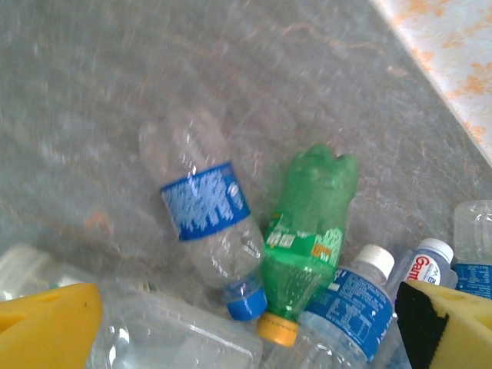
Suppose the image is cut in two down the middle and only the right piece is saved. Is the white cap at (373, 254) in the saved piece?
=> Yes.
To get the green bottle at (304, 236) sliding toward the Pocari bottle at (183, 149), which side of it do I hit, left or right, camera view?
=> Right.
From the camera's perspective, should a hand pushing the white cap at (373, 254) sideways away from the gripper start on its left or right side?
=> Left.
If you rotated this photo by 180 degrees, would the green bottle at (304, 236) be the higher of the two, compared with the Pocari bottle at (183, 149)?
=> Yes.
